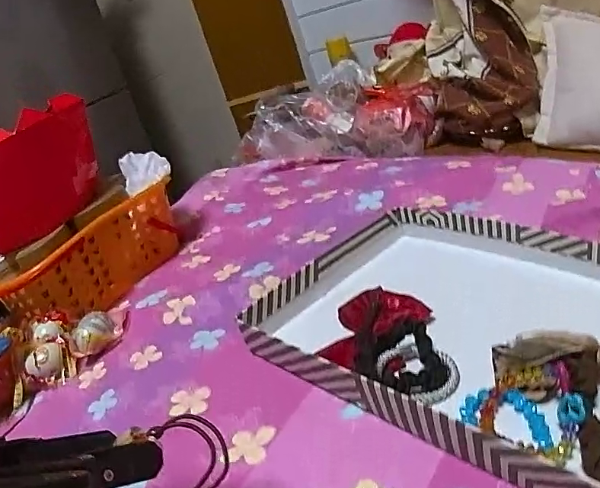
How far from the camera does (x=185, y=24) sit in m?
1.55

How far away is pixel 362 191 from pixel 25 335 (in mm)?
512

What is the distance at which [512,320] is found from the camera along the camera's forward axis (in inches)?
13.35

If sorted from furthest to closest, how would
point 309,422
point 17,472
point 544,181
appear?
point 544,181 → point 309,422 → point 17,472

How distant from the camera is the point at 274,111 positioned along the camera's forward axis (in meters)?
1.02

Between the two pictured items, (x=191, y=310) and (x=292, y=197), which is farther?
(x=292, y=197)

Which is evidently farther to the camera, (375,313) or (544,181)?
(544,181)

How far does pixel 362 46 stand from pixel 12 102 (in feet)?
3.28

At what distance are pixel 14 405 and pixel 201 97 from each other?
1418 mm

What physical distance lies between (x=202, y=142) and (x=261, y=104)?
33.21 inches

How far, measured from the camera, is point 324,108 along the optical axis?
3.589 feet

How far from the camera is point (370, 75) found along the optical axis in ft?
3.60

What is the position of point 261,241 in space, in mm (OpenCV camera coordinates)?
(-52, -5, 648)

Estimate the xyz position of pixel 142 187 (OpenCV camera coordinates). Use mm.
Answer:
(-229, -93, 665)

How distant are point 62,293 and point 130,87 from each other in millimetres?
1509

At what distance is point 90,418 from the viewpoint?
402 mm

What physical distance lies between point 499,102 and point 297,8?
2.416 feet

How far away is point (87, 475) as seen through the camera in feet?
0.46

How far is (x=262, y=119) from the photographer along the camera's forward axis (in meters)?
0.99

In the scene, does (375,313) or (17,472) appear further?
(375,313)

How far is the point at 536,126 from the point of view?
0.86 m

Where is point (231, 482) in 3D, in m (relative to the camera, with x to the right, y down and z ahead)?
(-0.048, 0.154, 0.279)

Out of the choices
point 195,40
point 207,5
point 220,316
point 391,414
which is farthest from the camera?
point 195,40
